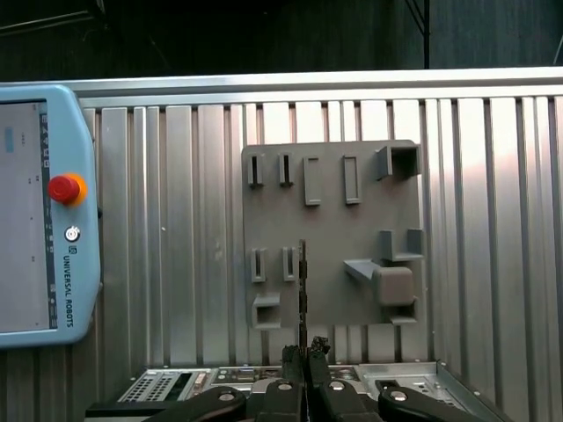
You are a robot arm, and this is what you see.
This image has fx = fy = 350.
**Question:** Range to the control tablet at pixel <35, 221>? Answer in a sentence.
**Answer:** The distance between the camera and the control tablet at pixel <35, 221> comes out to 39.1 cm.

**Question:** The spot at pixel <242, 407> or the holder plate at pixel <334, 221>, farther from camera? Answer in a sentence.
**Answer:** Comparing the spot at pixel <242, 407> with the holder plate at pixel <334, 221>, the object at greater depth is the holder plate at pixel <334, 221>.

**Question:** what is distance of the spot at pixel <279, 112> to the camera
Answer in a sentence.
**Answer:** The distance between the lens and the spot at pixel <279, 112> is 42.4 cm.

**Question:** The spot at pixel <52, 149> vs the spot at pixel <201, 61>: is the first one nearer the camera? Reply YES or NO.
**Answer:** YES.

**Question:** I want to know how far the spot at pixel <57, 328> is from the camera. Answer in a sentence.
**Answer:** The camera sees the spot at pixel <57, 328> at a depth of 38.6 cm.

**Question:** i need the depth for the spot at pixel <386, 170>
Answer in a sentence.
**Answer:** The distance between the camera and the spot at pixel <386, 170> comes out to 38.1 cm.

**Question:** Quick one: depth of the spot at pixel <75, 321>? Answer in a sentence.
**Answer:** Measured from the camera, the spot at pixel <75, 321> is 38.5 cm away.

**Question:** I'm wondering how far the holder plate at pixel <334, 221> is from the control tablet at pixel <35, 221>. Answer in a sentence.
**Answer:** The control tablet at pixel <35, 221> and the holder plate at pixel <334, 221> sit about 34.2 cm from each other.

